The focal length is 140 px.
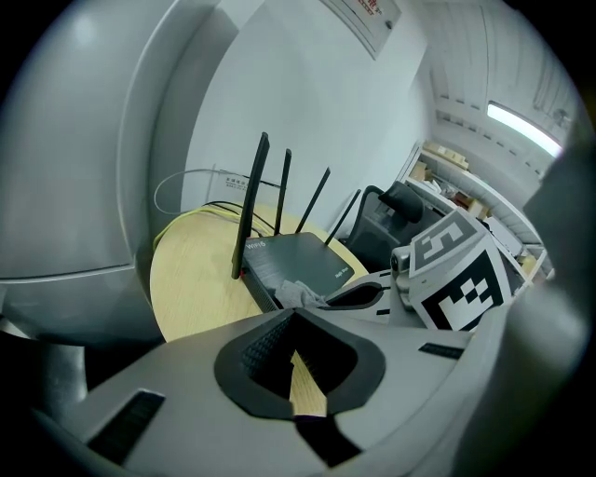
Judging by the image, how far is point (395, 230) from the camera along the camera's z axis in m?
0.888

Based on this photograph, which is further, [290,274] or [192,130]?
[192,130]

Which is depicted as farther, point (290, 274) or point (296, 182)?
point (296, 182)

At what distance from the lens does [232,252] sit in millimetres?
276

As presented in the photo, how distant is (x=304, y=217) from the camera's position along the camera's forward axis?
1.259ft

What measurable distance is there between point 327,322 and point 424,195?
94.02 inches

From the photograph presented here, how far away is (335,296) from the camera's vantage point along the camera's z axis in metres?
0.173

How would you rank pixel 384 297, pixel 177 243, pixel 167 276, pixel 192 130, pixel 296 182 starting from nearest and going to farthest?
pixel 384 297
pixel 167 276
pixel 177 243
pixel 192 130
pixel 296 182

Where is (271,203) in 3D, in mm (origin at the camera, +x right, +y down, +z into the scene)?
(-105, -137, 589)

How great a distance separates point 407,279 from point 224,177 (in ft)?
1.811

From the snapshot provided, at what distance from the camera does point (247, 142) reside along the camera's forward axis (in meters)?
0.417

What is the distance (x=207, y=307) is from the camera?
0.545 ft

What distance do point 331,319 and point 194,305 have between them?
187 mm

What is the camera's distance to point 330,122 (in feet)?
1.672

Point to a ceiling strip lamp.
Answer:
(525, 129)

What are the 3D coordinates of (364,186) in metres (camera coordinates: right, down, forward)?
(0.506, -0.361, 0.948)

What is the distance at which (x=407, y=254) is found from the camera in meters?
0.112

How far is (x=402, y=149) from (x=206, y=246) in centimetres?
197.3
